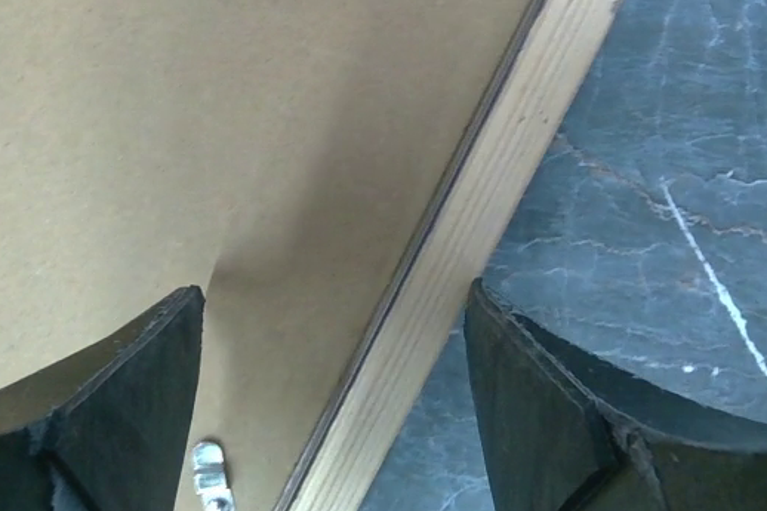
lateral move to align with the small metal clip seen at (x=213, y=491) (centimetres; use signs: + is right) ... -3
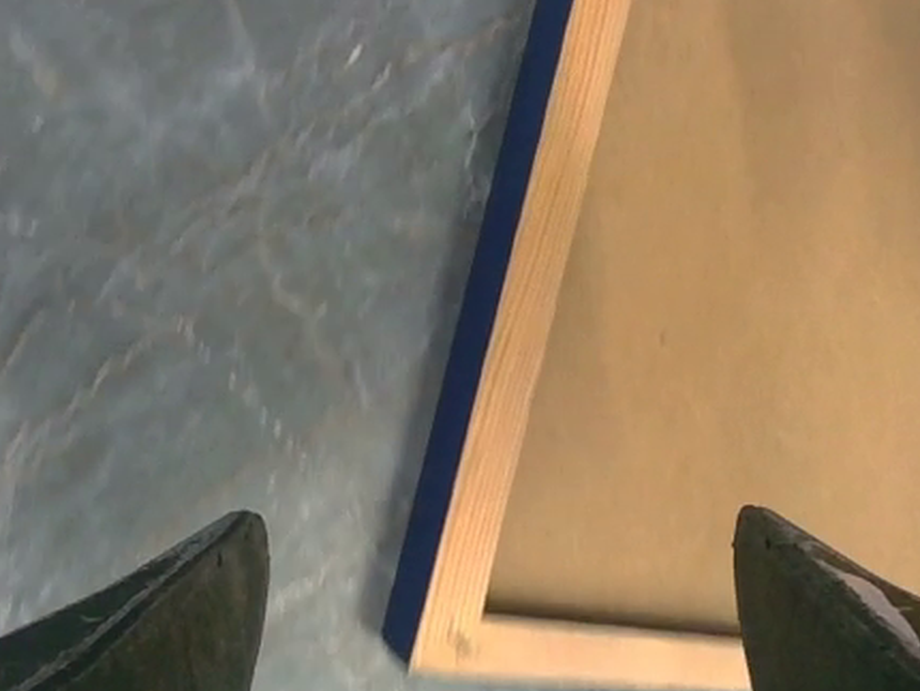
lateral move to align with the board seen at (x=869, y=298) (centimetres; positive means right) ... 12
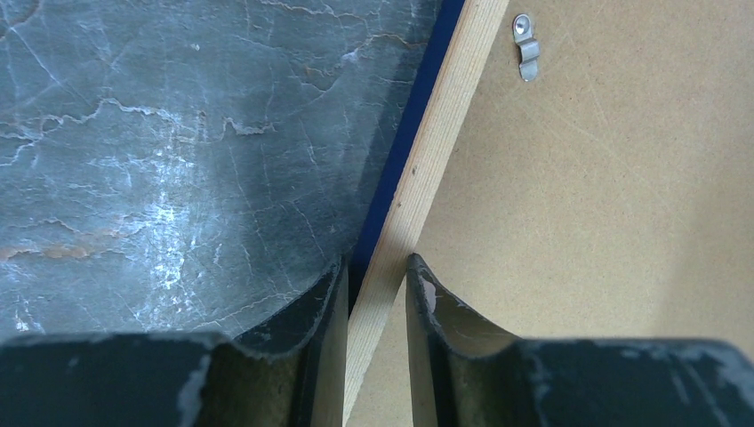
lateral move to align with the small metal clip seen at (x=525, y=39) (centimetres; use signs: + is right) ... 5
